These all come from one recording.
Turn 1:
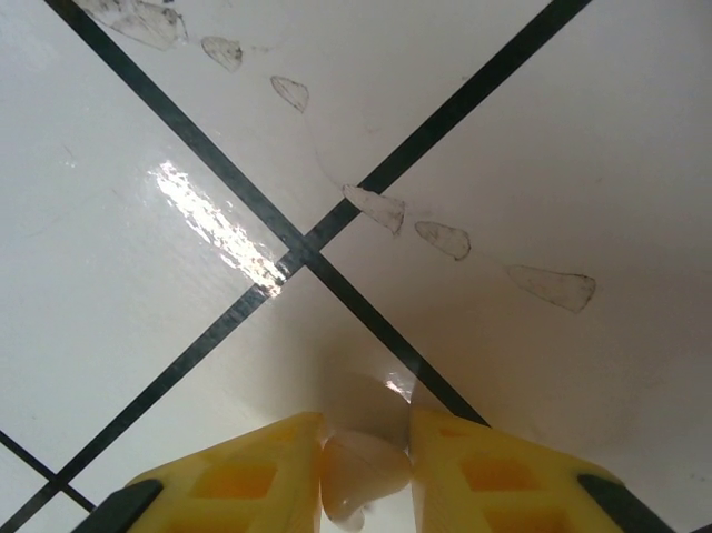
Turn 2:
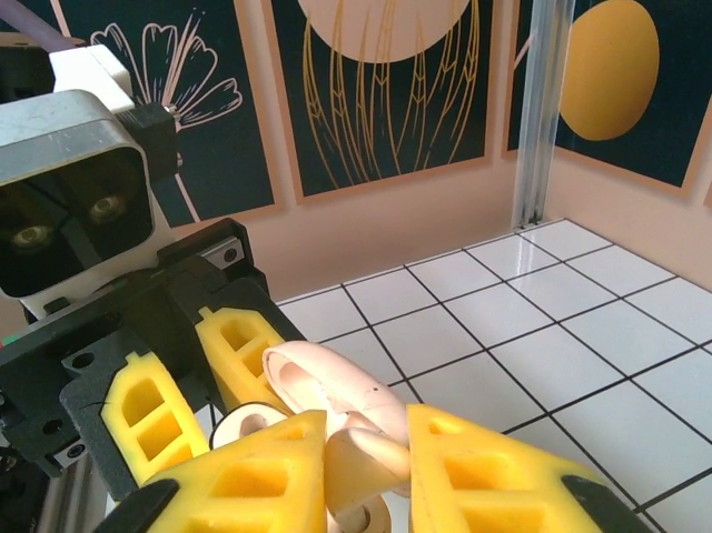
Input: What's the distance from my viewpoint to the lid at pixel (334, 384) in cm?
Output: 10.6 centimeters.
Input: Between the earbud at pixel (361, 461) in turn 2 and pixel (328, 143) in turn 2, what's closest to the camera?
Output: The earbud at pixel (361, 461) in turn 2.
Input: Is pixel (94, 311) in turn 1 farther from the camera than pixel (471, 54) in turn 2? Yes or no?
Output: No.
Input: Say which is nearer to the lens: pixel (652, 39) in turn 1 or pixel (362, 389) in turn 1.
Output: Pixel (652, 39) in turn 1.
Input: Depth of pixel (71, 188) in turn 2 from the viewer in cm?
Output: 9.9 centimeters.
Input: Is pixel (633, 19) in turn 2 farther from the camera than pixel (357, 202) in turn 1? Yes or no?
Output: Yes.
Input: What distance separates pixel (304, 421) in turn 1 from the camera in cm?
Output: 8.3 centimeters.
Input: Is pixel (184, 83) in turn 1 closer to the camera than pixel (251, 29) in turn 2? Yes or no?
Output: Yes.
